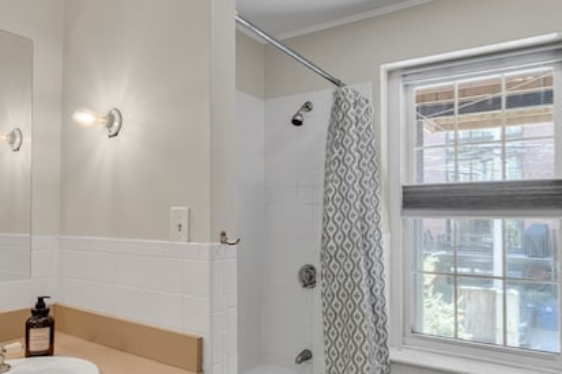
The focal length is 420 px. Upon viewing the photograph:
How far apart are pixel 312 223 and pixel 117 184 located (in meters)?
1.44

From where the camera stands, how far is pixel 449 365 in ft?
7.34

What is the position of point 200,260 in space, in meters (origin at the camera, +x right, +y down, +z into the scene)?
(-0.24, 0.22, 1.23)

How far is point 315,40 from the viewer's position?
2.77 m

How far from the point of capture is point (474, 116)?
2441 millimetres

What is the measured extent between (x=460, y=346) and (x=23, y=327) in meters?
2.17

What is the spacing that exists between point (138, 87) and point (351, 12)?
161 centimetres

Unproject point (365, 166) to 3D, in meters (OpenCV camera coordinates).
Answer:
(0.44, -0.10, 2.21)

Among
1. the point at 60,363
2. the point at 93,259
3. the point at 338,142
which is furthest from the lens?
the point at 338,142

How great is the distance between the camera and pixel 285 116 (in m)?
2.81

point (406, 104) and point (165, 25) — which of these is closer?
point (165, 25)

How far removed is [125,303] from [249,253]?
133cm

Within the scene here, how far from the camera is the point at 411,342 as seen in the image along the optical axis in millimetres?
2481

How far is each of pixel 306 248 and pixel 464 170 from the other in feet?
3.39

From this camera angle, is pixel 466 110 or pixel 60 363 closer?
pixel 60 363

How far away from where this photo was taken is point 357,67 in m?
2.60

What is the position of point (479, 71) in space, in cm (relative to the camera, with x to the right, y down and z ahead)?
(111, -64, 241)

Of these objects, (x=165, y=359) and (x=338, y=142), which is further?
(x=338, y=142)

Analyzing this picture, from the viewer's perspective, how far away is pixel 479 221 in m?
2.36

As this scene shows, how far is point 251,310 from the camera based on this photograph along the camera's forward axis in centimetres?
268

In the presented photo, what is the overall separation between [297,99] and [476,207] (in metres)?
1.26

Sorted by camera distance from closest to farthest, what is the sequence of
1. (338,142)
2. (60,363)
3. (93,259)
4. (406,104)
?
(60,363) < (93,259) < (338,142) < (406,104)

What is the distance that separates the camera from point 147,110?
1392 millimetres
